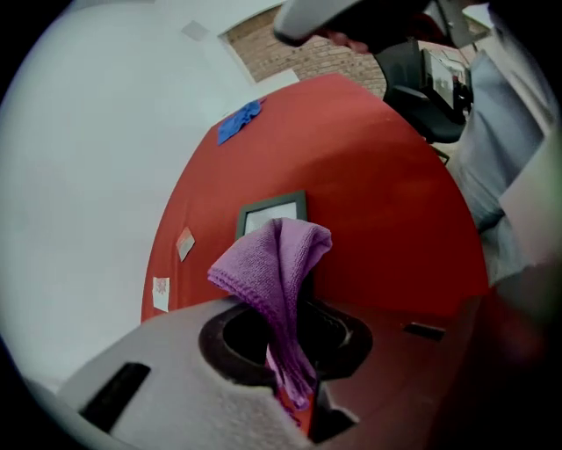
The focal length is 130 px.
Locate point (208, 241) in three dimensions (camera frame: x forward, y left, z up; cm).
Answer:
(24.9, 14.9, -3.5)

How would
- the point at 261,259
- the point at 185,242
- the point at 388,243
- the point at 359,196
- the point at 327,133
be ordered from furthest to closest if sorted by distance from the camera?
the point at 185,242 → the point at 327,133 → the point at 359,196 → the point at 388,243 → the point at 261,259

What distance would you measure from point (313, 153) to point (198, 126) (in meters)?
0.858

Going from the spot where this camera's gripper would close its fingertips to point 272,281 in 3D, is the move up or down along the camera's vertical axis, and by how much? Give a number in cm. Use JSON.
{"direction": "up", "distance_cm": 1.8}

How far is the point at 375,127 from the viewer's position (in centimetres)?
19.3

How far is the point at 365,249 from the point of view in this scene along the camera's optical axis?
0.436 feet

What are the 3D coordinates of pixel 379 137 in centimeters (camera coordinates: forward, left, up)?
(18.1, -17.5, 15.5)

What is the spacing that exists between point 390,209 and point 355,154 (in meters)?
0.112

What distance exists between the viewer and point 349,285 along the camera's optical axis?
126 millimetres

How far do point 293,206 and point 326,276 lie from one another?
9.8 cm

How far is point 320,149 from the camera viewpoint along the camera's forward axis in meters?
0.223

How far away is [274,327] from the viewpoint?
0.228 ft

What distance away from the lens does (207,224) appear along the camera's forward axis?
0.271 metres

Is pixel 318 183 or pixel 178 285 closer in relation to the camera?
pixel 318 183

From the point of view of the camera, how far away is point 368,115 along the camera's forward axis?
21.4 cm

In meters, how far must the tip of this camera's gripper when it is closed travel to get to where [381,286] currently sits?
0.096

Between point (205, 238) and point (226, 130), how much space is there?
1.714 feet

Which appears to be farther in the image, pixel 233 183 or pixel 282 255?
pixel 233 183

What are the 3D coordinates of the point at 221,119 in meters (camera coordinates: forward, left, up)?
(0.704, 0.402, 0.701)

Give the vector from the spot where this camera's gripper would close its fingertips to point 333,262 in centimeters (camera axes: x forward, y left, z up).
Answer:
(3.3, -5.0, 1.0)

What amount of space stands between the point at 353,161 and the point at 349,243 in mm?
134

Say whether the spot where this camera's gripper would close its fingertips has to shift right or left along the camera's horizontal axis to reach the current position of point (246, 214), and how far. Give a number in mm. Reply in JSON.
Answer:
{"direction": "left", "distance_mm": 66}

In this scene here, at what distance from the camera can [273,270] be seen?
84mm

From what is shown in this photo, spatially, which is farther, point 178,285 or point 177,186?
point 177,186

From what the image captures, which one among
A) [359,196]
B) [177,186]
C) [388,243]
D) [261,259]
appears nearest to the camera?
[261,259]

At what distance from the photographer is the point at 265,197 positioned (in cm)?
22.9

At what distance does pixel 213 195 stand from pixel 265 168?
15.0 cm
